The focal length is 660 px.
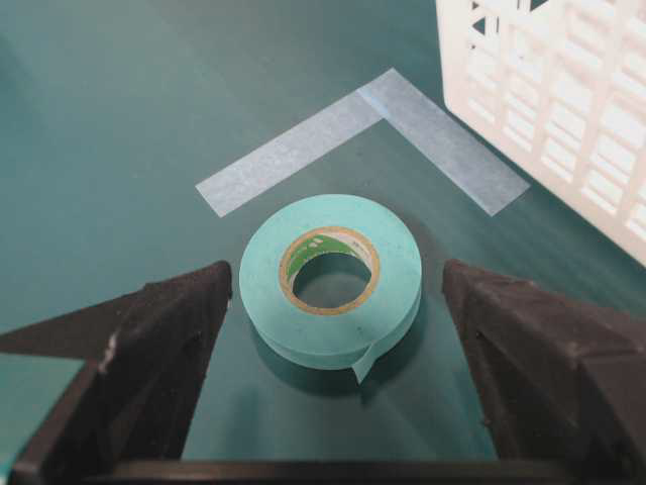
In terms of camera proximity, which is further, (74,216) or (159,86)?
(159,86)

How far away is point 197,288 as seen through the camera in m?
0.128

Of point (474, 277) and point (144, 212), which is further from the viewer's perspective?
point (144, 212)

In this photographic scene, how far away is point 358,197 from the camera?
0.203 metres

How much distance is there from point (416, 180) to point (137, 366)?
13.9 centimetres

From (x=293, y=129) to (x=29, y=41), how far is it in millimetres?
130

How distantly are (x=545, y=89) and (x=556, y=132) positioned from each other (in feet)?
0.048

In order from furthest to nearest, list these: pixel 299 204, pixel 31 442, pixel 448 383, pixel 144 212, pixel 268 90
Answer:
pixel 268 90 > pixel 144 212 > pixel 299 204 > pixel 448 383 > pixel 31 442

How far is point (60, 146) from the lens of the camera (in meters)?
0.246

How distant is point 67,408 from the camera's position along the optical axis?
0.259 ft

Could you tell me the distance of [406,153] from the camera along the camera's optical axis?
0.738ft

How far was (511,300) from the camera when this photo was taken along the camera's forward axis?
0.117m

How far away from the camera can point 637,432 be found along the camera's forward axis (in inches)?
3.01

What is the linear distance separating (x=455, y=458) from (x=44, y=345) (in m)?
0.115

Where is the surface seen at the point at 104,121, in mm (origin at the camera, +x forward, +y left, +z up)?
(250, 82, 50)

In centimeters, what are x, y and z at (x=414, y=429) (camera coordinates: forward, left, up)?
(17.6, -2.5, -4.8)

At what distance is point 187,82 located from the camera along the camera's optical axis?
256mm

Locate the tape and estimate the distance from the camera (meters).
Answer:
(332, 278), 0.202 meters
